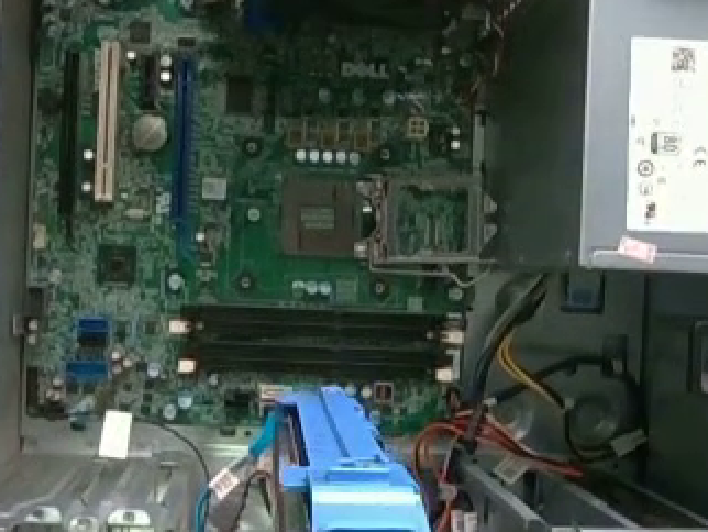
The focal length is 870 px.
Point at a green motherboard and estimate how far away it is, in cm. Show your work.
Location: (256, 198)
Edges: (31, 190), (485, 210)
Size in pixels = √((485 − 31)² + (210 − 190)²) = 454 px
Real size ≈ 24.8 cm
Depth = focal length × real size / size in pixels = 870 × 24.8 / 454 = 47.5 cm
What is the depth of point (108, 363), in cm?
48.1
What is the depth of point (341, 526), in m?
0.133
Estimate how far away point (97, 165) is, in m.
0.468
